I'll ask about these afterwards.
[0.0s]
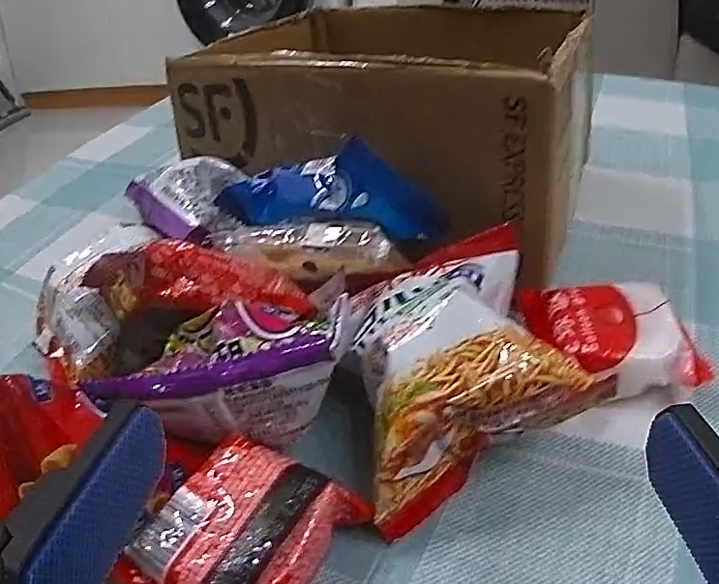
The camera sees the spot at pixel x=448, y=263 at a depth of 22.2 cm.
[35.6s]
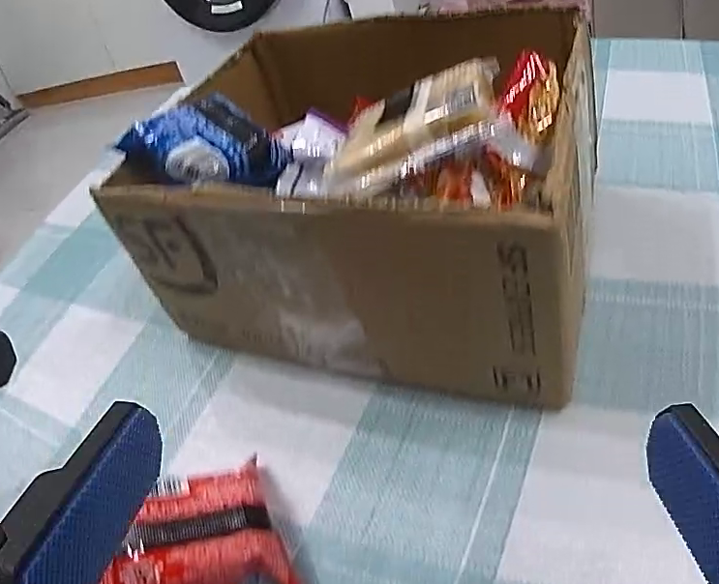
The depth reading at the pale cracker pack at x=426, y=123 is 19.7 cm.
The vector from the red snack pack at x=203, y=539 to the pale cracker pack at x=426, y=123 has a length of 17.1 cm.
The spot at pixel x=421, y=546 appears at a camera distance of 21.4 cm.
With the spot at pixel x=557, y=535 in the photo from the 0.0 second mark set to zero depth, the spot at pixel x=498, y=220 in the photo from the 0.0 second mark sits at 7.3 cm.
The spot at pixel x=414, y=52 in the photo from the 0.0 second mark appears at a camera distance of 38.2 cm.
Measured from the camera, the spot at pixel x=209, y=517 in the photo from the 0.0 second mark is 16.7 cm away.
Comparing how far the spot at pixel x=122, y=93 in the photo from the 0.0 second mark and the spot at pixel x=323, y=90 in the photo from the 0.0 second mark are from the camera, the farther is the spot at pixel x=122, y=93 in the photo from the 0.0 second mark.
